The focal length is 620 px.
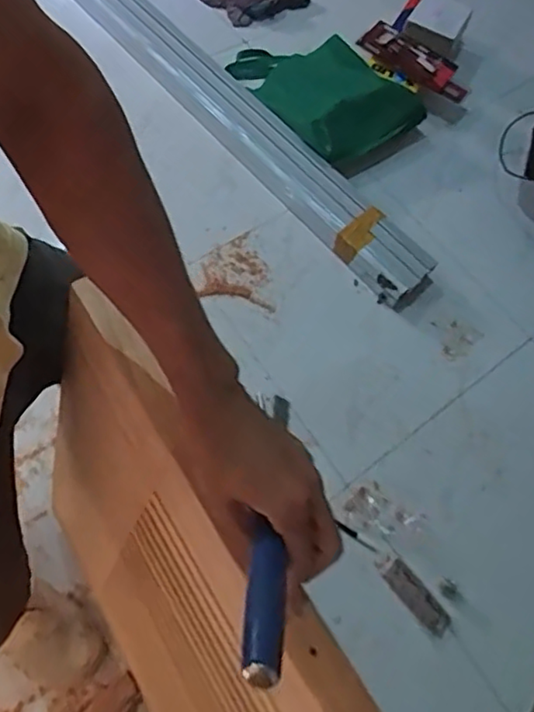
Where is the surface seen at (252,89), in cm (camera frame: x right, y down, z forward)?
(-3.8, -76.8, 167.4)

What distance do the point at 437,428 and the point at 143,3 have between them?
1438 millimetres

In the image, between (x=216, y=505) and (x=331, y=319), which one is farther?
(x=331, y=319)

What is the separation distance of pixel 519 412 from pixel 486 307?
0.248 m

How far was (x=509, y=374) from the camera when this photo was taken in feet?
4.811

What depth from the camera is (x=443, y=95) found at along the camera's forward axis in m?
1.665

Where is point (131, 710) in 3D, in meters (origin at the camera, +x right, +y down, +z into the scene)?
(-0.219, 0.526, 1.143)

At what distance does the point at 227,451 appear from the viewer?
1.494 feet

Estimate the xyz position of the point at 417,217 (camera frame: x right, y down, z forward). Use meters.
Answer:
(0.392, -0.367, 1.612)

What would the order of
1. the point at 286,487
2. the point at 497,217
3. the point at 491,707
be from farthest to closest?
1. the point at 497,217
2. the point at 491,707
3. the point at 286,487

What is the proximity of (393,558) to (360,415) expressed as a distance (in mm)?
266

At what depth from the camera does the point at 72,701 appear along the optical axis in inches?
45.92

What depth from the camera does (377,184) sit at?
1.654 metres

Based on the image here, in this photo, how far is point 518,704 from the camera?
4.155 ft

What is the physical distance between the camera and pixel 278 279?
1504 mm

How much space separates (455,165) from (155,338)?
1.444 m

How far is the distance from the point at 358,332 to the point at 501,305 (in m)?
0.357

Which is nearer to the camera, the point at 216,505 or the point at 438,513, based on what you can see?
the point at 216,505

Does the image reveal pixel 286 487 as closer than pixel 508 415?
Yes

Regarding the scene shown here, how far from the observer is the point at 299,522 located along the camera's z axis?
1.502ft

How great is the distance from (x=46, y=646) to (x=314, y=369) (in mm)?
703

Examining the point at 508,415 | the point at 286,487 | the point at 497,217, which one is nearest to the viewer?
the point at 286,487

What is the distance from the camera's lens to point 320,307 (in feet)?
4.894
